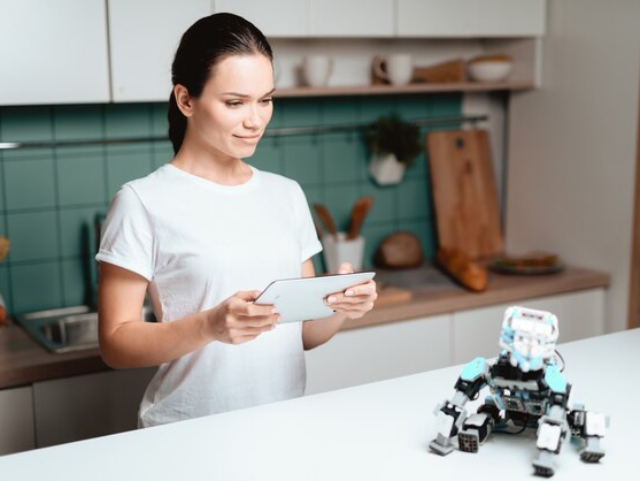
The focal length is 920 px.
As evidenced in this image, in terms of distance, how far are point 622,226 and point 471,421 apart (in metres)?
1.88

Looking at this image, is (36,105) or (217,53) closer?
(217,53)

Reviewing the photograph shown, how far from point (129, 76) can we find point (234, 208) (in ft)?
2.96

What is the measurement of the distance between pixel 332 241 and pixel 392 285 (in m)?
0.27

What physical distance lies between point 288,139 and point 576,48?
104 centimetres

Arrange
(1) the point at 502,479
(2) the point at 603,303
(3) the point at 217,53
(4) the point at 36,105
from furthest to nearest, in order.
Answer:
(2) the point at 603,303 > (4) the point at 36,105 > (3) the point at 217,53 > (1) the point at 502,479

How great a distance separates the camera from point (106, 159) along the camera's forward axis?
2.85m

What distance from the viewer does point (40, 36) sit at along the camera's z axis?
7.88ft

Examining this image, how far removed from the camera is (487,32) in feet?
10.4

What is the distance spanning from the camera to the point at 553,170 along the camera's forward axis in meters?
3.35

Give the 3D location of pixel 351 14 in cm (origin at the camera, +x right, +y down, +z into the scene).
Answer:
(10, -71, 288)

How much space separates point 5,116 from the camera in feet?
8.75

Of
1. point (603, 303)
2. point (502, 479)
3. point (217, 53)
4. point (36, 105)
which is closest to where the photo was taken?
point (502, 479)

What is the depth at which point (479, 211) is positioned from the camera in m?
3.52

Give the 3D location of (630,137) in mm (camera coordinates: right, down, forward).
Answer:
(1017, -337, 3026)

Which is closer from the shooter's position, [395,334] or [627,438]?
[627,438]

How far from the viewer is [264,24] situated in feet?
8.92

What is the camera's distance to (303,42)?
3.14m

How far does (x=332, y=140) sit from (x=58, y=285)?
1.09 metres

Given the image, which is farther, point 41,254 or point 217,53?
point 41,254

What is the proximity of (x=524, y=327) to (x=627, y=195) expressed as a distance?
1870 mm

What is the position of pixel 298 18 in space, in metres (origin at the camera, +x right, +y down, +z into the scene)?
(-0.07, -0.67, 2.78)

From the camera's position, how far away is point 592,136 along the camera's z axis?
3170mm
